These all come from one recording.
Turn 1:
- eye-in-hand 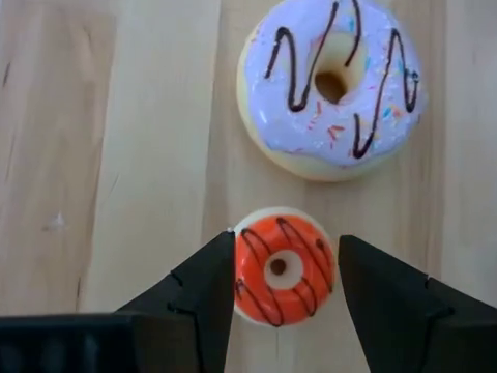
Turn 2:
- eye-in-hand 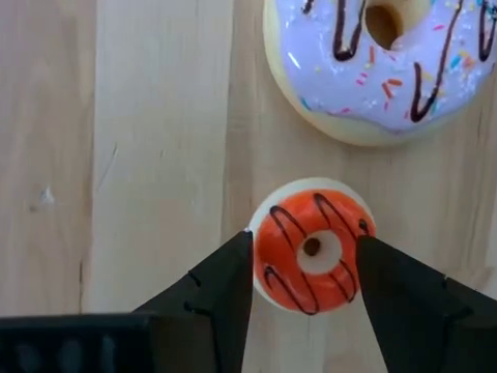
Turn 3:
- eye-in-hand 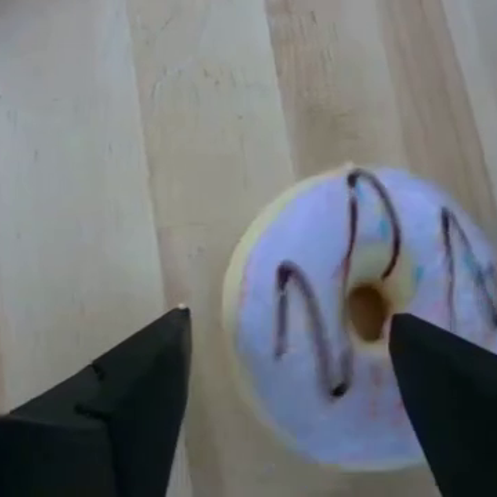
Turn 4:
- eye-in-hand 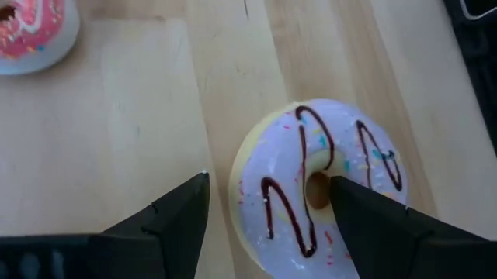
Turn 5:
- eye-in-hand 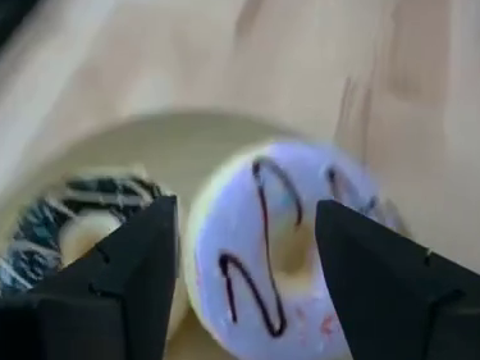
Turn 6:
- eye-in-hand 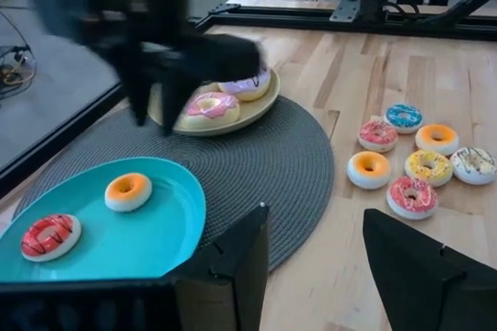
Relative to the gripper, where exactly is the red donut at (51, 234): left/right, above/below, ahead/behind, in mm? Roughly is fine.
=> 245 mm to the left, 102 mm down and 149 mm forward, relative to the hand.
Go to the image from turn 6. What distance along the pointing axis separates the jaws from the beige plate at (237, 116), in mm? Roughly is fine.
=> Around 305 mm to go.
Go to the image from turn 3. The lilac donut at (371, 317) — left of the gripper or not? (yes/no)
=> no
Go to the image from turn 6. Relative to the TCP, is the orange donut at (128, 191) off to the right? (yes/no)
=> no
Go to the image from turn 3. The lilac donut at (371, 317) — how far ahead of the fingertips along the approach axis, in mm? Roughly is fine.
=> Roughly 9 mm.
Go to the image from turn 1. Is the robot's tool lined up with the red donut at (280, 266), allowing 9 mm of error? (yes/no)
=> no
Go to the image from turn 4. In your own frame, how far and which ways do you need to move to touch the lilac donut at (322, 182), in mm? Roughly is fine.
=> Go 20 mm to the right, 2 mm up and 2 mm back.
